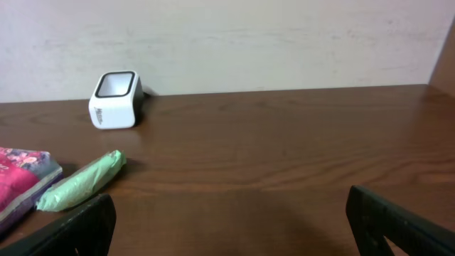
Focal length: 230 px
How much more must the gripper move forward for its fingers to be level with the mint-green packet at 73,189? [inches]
That'd be 6.1 inches.
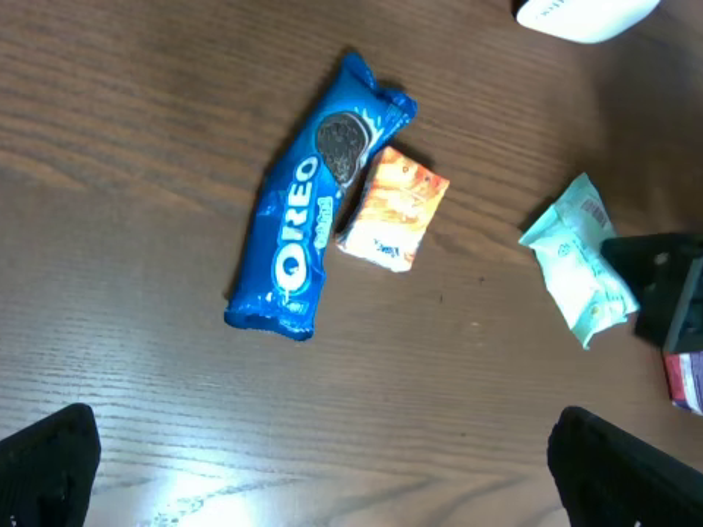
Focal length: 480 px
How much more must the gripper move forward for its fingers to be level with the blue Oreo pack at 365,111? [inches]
That'd be 9.8 inches.
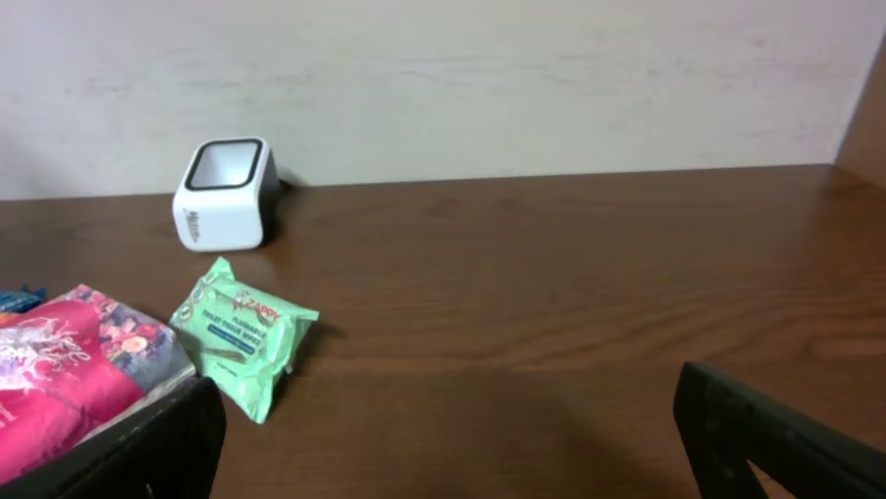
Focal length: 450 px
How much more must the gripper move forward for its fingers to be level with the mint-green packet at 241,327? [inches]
That'd be 7.3 inches.
